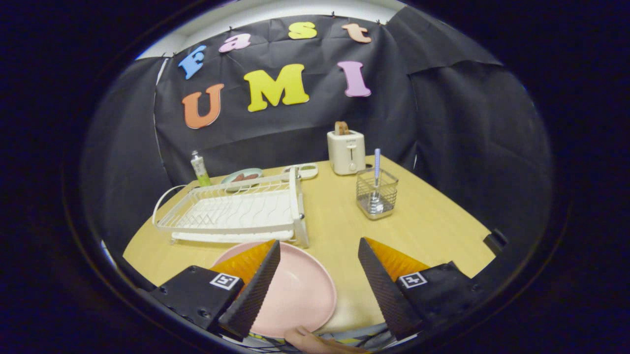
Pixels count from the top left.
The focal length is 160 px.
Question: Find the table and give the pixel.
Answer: (433, 221)

